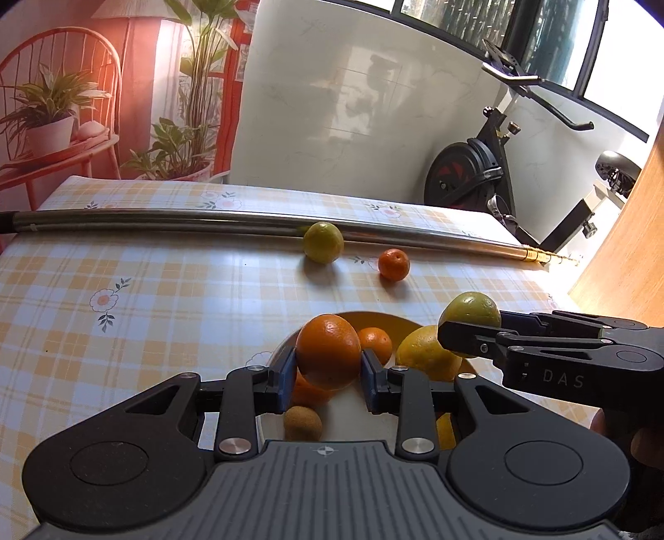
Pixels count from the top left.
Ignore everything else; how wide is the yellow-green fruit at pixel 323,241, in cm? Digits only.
4.6

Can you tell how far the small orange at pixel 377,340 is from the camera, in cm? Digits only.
25.2

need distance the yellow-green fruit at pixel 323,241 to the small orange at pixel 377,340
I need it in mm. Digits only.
140

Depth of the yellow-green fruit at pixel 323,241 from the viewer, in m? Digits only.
0.345

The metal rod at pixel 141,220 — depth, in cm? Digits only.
32.2

